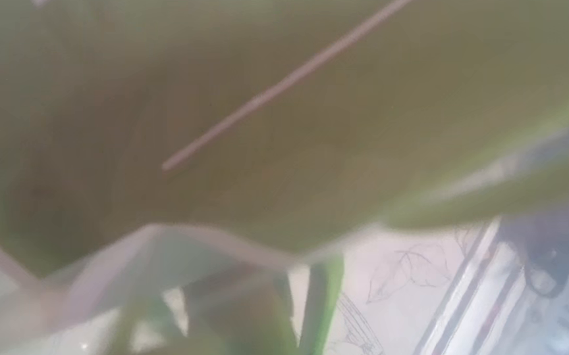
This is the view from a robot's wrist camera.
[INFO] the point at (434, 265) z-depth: 31.2 centimeters
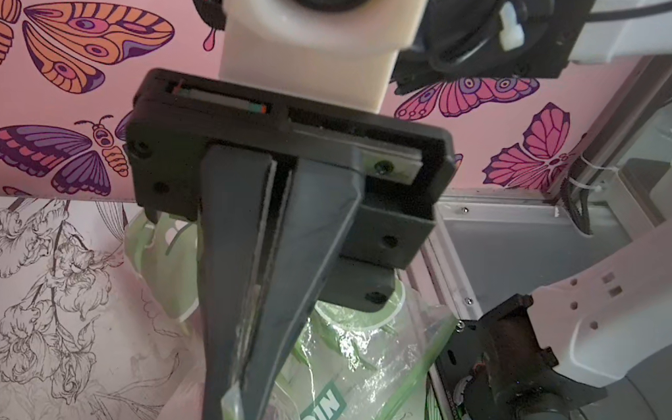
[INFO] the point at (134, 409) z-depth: 41.2 centimeters
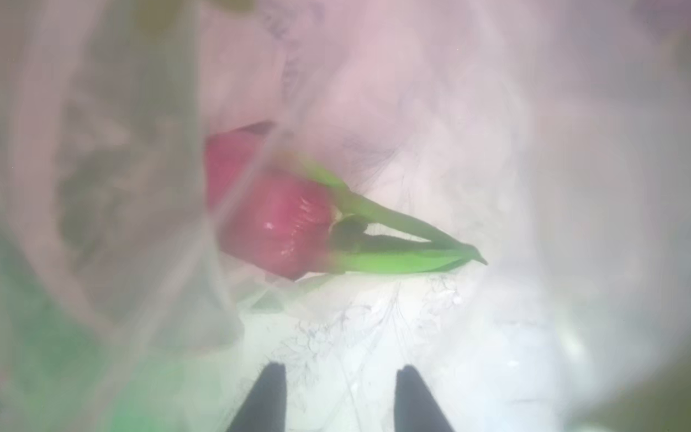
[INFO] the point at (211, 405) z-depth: 27.2 centimeters
